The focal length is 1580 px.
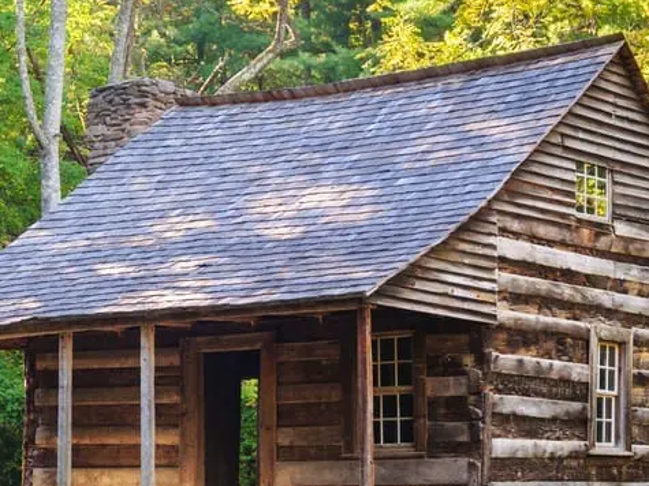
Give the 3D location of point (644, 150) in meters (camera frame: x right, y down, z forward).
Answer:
(4.57, -1.32, 23.10)

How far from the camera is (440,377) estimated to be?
65.6 ft

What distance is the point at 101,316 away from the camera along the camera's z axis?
1909 centimetres

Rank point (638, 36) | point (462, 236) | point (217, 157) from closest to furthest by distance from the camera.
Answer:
1. point (462, 236)
2. point (217, 157)
3. point (638, 36)

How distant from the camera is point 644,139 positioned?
23.1 meters

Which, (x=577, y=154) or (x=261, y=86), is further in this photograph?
(x=261, y=86)

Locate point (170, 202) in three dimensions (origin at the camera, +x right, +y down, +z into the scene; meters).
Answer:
(-2.21, -0.58, 22.61)

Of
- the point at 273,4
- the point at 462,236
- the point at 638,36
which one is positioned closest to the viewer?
the point at 462,236

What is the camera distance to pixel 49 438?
902 inches

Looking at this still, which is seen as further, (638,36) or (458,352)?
(638,36)

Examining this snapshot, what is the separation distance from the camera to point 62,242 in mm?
22481

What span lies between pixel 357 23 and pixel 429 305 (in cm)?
2928

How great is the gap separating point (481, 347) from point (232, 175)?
5.12 meters

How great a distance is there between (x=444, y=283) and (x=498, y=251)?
131 centimetres

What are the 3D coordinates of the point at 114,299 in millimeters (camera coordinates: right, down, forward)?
(-2606, 704, 19529)

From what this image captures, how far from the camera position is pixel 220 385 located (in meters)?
23.2

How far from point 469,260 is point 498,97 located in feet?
11.8

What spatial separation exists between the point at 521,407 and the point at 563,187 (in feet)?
10.4

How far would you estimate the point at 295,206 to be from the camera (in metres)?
21.0

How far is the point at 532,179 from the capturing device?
68.4 ft

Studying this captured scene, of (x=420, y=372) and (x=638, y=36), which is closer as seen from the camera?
(x=420, y=372)

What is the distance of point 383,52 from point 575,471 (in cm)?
1759

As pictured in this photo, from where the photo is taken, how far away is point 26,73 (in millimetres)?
32367
